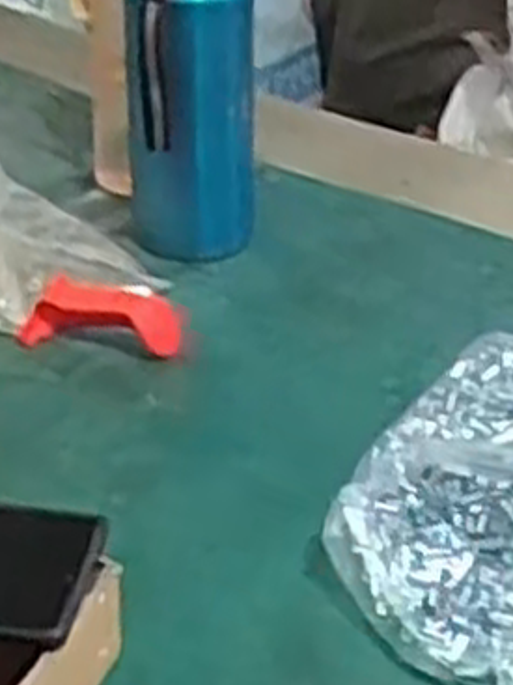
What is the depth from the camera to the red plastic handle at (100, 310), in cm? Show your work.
Opposite edges: (20, 326), (183, 341)
Physical size across the line of sight ≈ 9.0 cm
Size in the image = √((183 - 20)² + (341 - 326)²) = 164 px
Focal length ≈ 1410 px
Depth = focal length × physical size / size in the image = 1410 × 9.0 / 164 = 77.4 cm
